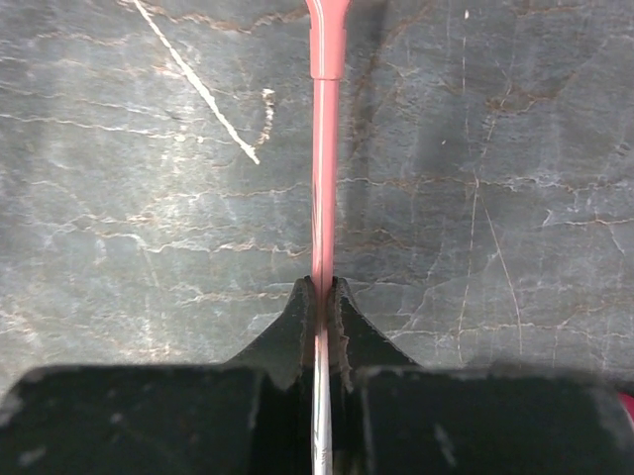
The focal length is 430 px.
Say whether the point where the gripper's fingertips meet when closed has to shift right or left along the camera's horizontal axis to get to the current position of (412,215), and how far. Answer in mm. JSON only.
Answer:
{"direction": "right", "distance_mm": 31}

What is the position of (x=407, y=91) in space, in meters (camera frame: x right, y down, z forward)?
(0.029, -0.046, 0.134)

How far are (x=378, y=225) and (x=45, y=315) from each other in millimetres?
149

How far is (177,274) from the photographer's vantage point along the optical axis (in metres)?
0.171

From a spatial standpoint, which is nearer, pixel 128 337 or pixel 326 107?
pixel 326 107

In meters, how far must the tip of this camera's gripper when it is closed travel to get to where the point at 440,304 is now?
0.047

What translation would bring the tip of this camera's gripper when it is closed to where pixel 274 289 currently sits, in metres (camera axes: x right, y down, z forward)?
(-0.019, 0.003, 0.019)

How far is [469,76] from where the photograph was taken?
13.0cm

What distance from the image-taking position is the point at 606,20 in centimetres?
12.0

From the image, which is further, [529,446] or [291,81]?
[291,81]

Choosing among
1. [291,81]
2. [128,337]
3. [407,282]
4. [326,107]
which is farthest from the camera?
[128,337]

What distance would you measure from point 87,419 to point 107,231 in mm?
149

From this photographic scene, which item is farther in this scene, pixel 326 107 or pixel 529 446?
pixel 326 107

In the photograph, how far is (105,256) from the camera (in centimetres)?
17.1

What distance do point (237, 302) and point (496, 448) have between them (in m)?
0.150

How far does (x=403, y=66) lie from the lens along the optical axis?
0.430 feet

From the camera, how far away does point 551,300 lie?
15.6 centimetres

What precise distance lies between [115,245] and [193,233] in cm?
3.3

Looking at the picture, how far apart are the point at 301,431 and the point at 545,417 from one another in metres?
0.032

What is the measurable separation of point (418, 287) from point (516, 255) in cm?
3.7

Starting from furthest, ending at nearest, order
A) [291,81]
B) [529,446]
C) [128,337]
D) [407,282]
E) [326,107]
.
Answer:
[128,337]
[407,282]
[291,81]
[326,107]
[529,446]

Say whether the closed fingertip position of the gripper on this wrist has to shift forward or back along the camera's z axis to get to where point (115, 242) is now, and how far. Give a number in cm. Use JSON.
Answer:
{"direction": "forward", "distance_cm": 1.9}

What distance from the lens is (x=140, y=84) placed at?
143 mm

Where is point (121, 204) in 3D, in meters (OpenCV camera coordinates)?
(-0.073, -0.012, 0.161)

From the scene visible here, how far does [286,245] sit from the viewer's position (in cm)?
16.0

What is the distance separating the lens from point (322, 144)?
0.394 feet

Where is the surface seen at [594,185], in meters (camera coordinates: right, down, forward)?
(0.092, -0.017, 0.138)
